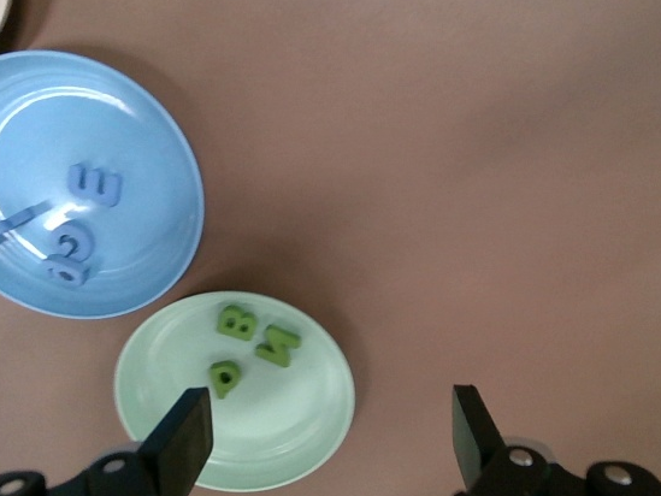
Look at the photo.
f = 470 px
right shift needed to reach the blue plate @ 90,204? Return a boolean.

false

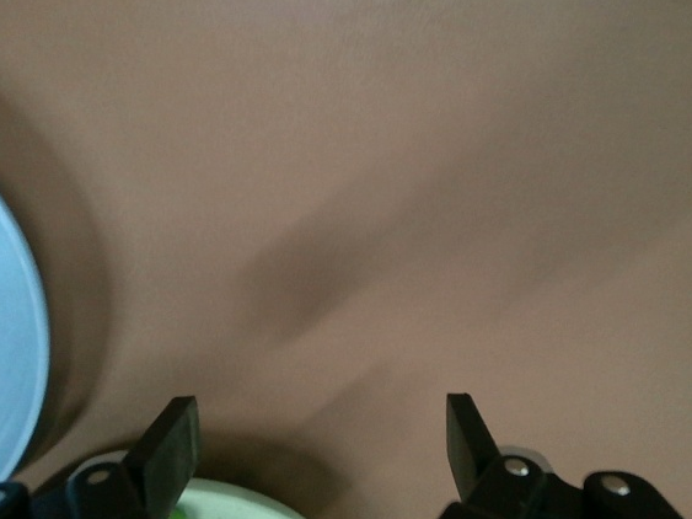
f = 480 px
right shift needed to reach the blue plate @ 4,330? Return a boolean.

false

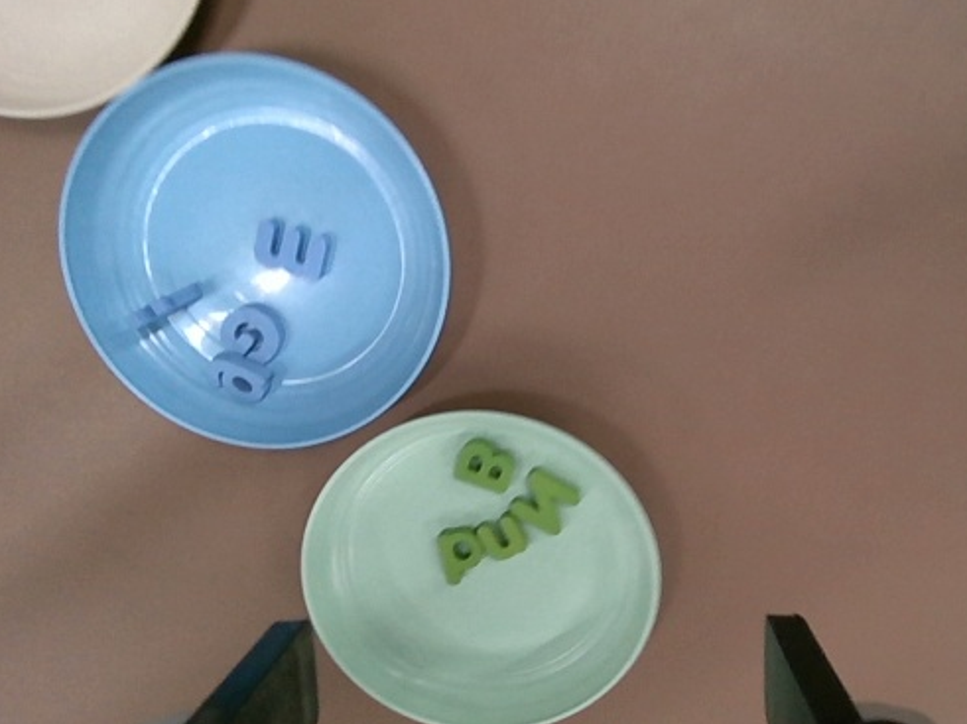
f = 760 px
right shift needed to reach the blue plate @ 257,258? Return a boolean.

false

